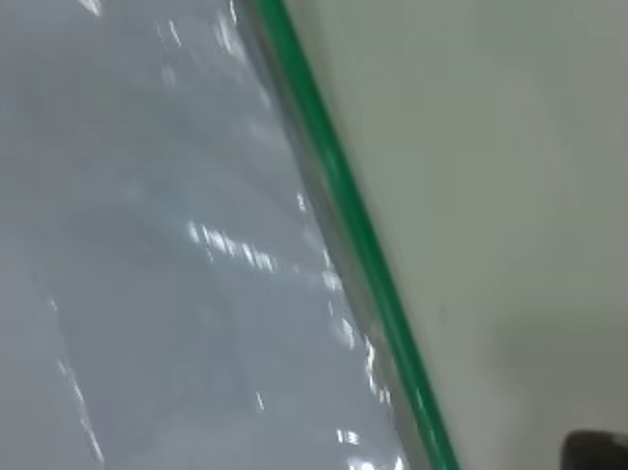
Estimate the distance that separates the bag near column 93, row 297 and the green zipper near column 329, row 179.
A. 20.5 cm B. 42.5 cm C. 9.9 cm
C
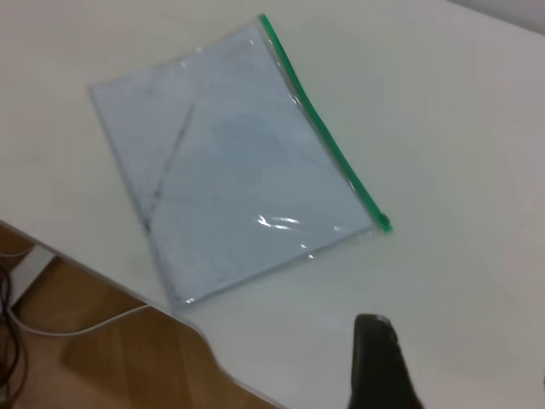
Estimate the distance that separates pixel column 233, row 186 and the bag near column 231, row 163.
3.0 cm
